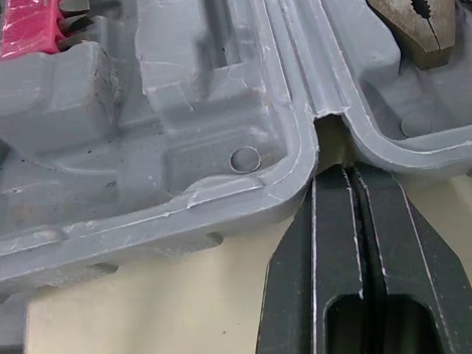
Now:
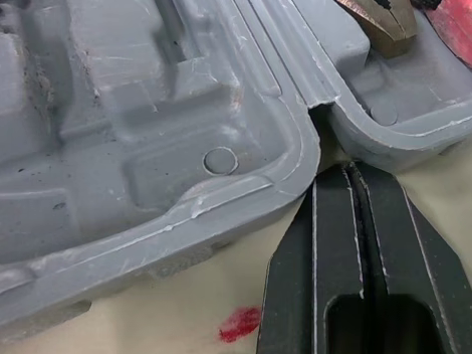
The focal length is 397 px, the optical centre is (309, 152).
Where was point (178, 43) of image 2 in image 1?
[225, 50]
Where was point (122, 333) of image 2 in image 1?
[139, 296]
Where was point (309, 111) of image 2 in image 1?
[316, 120]
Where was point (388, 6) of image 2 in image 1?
[427, 15]
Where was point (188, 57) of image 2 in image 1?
[229, 63]
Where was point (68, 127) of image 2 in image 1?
[126, 120]
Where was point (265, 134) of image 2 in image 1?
[278, 138]
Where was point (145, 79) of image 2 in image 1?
[185, 83]
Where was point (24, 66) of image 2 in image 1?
[96, 69]
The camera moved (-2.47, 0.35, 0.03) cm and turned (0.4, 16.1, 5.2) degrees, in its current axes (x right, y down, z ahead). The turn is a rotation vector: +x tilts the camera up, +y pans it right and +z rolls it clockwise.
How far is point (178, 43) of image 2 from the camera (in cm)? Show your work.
In image 1: (225, 50)
Lens distortion: small
Without the rotation = (225, 50) rotated by (-0.4, -16.1, -5.2) degrees = (88, 56)
Disparity in x = 88 - 178 = -90 px
Pixels from centre = 88 - 309 = -221 px
Depth = (focal length × move right - pixels from centre × move ahead) / disparity = (397 × (-2.47) - (-221) × 0.03) / (-90) = (-980.59 - (-6.63)) / (-90) = -973.96 / (-90) = 10.8 cm
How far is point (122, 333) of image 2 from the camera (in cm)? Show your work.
In image 1: (139, 296)
Lens distortion: small
Without the rotation = (139, 296) rotated by (-0.4, -16.1, -5.2) degrees = (2, 349)
Disparity in x = 2 - 122 = -120 px
Pixels from centre = 2 - 309 = -307 px
Depth = (focal length × move right - pixels from centre × move ahead) / disparity = (397 × (-2.47) - (-307) × 0.03) / (-120) = (-980.59 - (-9.21)) / (-120) = -971.38 / (-120) = 8.1 cm
